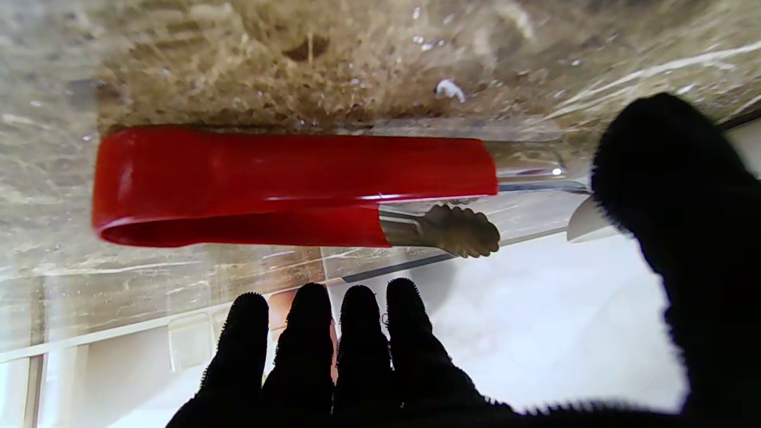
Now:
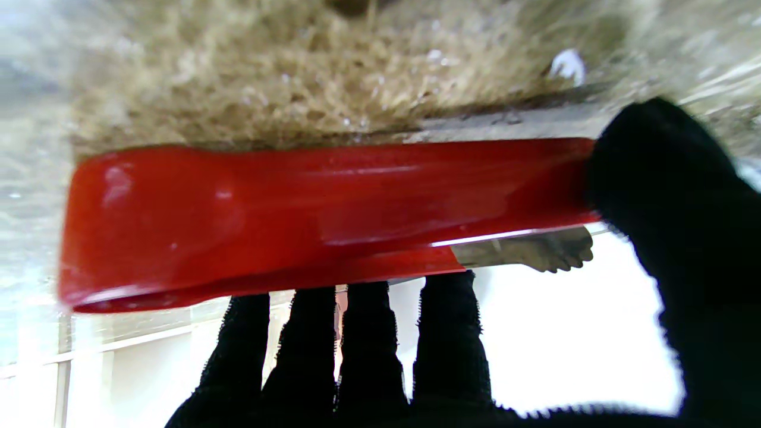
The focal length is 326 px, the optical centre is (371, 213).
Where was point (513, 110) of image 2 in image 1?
[422, 118]
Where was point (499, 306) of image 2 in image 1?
[465, 300]
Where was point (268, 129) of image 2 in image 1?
[248, 125]
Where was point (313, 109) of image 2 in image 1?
[279, 113]
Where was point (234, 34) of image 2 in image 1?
[229, 68]
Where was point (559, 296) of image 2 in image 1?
[521, 291]
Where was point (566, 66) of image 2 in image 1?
[448, 90]
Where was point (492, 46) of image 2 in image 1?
[392, 77]
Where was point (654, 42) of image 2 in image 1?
[505, 76]
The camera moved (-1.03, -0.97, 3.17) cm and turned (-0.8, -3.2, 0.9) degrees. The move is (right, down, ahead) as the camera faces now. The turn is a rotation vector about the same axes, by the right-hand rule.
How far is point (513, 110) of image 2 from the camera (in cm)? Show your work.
In image 1: (422, 118)
Lens distortion: small
With the camera's turn undone = (422, 118) rotated by (0.8, 3.2, -0.9) degrees = (440, 111)
Shift in x = 440 - 513 = -73 px
Pixels from centre = 440 - 371 = 69 px
Depth = (focal length * move right - pixels from centre * move ahead) / shift = (326 * (-1.03) - 69 * 3.17) / (-73) = (-335.78 - 218.73) / (-73) = -554.51 / (-73) = 7.6 cm
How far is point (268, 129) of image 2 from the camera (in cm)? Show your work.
In image 1: (248, 125)
Lens distortion: small
With the camera's turn undone = (248, 125) rotated by (0.8, 3.2, -0.9) degrees = (267, 124)
Shift in y = 124 - 129 = -5 px, too small to triangulate
Estimated depth ~ 6.2 cm
